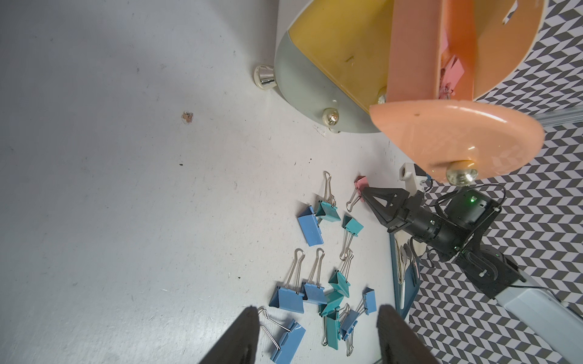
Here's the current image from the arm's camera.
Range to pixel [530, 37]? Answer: 17.7cm
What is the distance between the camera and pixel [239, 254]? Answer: 24.0cm
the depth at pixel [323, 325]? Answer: 35.3cm
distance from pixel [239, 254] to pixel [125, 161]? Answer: 13.7cm
